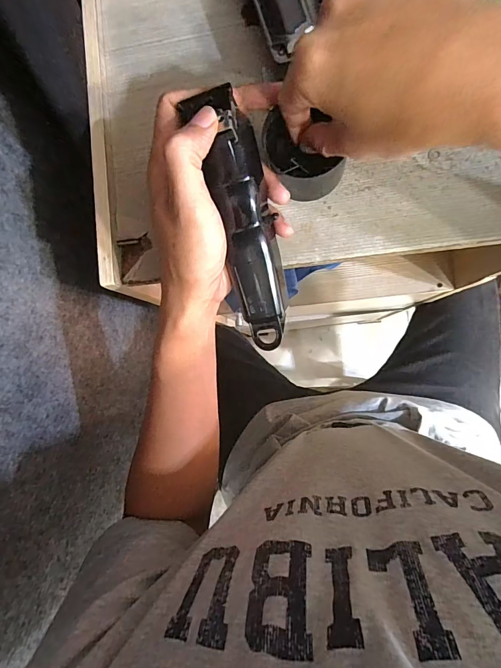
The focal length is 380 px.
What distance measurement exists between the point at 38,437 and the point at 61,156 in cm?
31.2

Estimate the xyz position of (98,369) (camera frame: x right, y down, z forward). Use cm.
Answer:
(-20.4, 4.7, 50.3)

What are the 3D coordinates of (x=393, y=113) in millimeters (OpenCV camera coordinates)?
(69, -107, 182)

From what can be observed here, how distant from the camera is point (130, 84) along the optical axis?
325 mm

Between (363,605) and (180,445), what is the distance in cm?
19.3

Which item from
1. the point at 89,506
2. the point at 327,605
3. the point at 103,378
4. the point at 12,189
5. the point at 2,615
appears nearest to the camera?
the point at 327,605

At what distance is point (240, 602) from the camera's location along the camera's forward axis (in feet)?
0.752

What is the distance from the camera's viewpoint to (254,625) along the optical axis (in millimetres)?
213

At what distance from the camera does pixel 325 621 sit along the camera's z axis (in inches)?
8.06

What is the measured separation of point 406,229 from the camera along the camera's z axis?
0.952 feet

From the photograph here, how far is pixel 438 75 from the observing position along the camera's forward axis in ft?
0.536

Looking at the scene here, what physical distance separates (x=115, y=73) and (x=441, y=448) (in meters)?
0.465

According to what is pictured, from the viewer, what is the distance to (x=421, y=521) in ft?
0.871

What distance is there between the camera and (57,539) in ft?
1.274

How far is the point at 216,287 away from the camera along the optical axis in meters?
0.274

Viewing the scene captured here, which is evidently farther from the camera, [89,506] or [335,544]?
[89,506]

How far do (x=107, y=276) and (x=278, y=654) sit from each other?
0.278 m

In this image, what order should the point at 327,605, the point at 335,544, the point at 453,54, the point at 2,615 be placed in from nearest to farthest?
1. the point at 453,54
2. the point at 327,605
3. the point at 335,544
4. the point at 2,615

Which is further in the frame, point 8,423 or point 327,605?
point 8,423

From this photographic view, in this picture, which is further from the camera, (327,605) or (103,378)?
(103,378)

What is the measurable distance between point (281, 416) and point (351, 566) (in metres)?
0.341

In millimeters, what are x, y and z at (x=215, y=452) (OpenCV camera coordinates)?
(-35, 118, 374)

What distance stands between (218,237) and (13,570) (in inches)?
13.38
